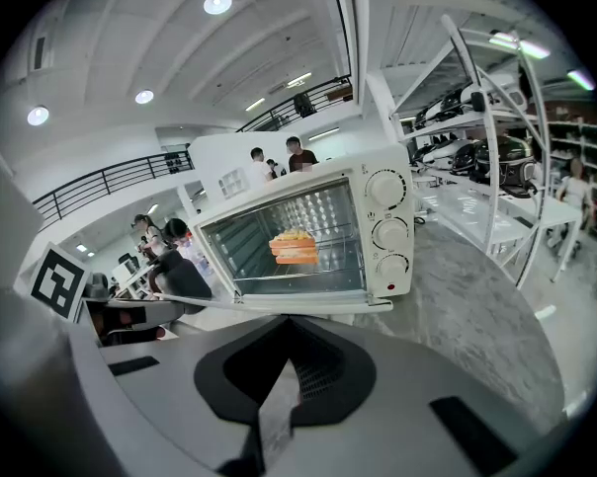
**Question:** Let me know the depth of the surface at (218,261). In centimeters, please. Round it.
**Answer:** 33 centimeters or so.

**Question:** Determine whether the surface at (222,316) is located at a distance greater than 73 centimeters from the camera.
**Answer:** No

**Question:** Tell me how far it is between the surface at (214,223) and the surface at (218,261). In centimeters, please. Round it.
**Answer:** Best guess: 9 centimeters.

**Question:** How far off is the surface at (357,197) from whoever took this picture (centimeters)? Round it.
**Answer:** About 19 centimeters.

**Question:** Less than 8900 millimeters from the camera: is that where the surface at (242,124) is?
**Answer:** Yes

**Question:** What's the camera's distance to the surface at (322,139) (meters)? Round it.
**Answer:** Around 4.36 meters.

